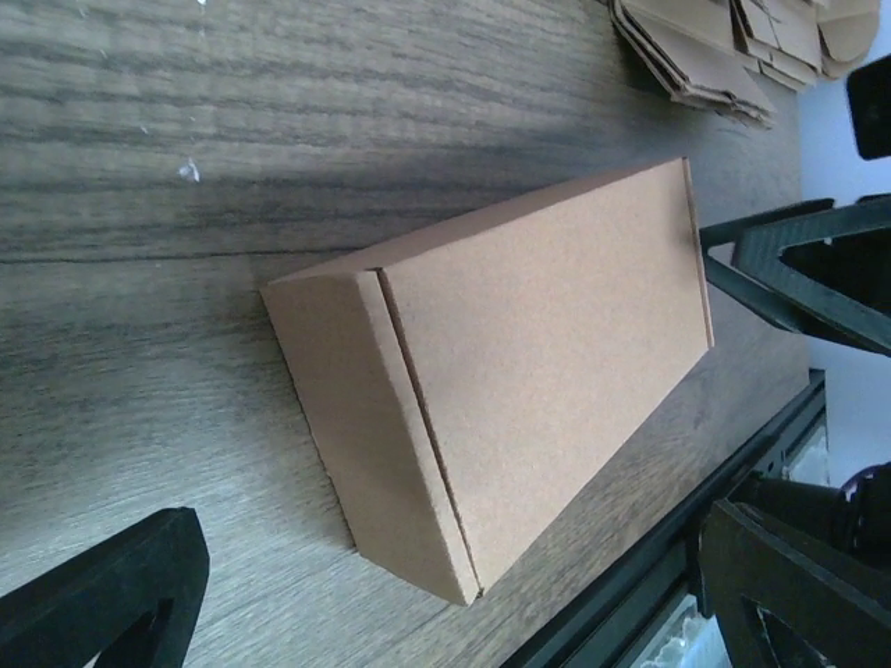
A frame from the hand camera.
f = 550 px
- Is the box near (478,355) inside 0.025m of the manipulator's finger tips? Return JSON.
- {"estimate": false}
